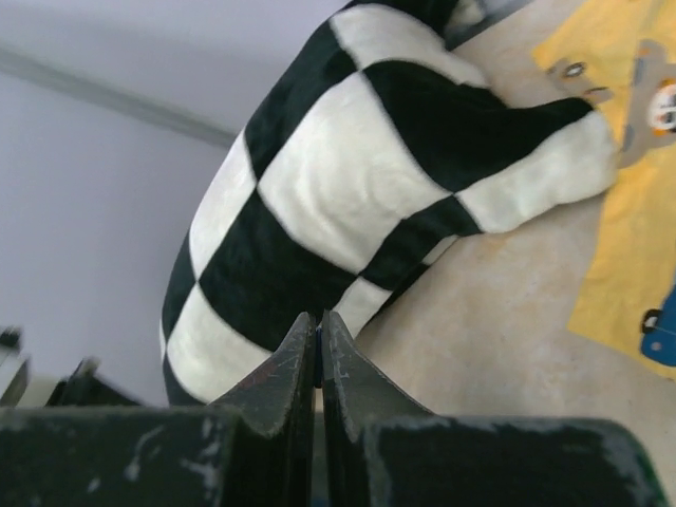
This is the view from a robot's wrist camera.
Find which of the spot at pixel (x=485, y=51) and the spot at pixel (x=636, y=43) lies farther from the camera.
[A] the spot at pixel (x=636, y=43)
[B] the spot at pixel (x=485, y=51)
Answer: B
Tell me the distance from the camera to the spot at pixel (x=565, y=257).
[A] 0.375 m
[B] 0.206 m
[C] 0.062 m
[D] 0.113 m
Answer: A
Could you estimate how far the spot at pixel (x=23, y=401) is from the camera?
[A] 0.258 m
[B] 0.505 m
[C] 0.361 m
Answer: A
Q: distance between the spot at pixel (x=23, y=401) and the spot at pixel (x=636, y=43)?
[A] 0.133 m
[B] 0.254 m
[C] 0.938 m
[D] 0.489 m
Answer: D
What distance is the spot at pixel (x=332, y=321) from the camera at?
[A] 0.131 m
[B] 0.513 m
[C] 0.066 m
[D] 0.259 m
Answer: A
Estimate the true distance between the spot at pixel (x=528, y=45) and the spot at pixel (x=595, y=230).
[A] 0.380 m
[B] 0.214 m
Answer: B
